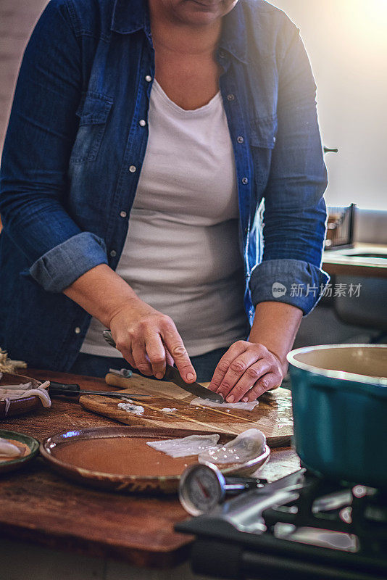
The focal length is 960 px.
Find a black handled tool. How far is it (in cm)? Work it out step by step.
Location: (78, 391)
Opposite edges: (48, 389), (149, 396)
Span in the image = sqrt((149 - 48)^2 + (396 - 389)^2) = 101 px
Actual span ≈ 15.8 cm
Depth = focal length * actual span / span in the image = 960 * 15.8 / 101 = 150.2 cm
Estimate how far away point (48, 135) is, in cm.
168.7
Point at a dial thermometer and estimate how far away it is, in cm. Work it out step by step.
Location: (209, 487)
Opposite edges: (179, 492), (265, 480)
Span in the image = sqrt((265 - 179)^2 + (492 - 480)^2) = 87 px
Actual span ≈ 9.4 cm
Depth = focal length * actual span / span in the image = 960 * 9.4 / 87 = 103.7 cm
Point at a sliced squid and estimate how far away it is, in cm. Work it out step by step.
Location: (236, 449)
Opposite edges: (198, 461), (265, 439)
Span in the image = sqrt((265 - 198)^2 + (461 - 439)^2) = 71 px
Actual span ≈ 8.8 cm
Depth = focal length * actual span / span in the image = 960 * 8.8 / 71 = 119.0 cm
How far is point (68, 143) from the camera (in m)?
1.725
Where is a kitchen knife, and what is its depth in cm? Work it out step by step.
Location: (178, 379)
Opposite edges: (103, 334), (222, 402)
Span in the image = sqrt((222 - 103)^2 + (402 - 334)^2) = 137 px
Actual span ≈ 21.9 cm
Depth = focal length * actual span / span in the image = 960 * 21.9 / 137 = 153.5 cm
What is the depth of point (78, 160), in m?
1.707
